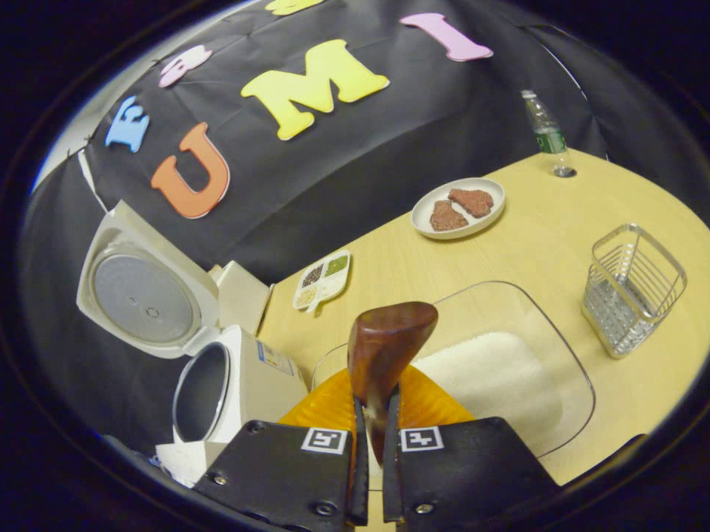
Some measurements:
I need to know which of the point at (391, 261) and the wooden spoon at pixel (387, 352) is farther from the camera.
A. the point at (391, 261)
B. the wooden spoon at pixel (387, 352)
A
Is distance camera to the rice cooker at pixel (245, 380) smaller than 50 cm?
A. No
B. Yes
B
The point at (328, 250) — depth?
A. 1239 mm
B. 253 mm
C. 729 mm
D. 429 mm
C
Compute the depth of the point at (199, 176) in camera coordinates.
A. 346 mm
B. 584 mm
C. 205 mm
B
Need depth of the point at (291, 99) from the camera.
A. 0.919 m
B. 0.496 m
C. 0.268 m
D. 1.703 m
B
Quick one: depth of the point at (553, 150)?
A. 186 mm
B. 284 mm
B
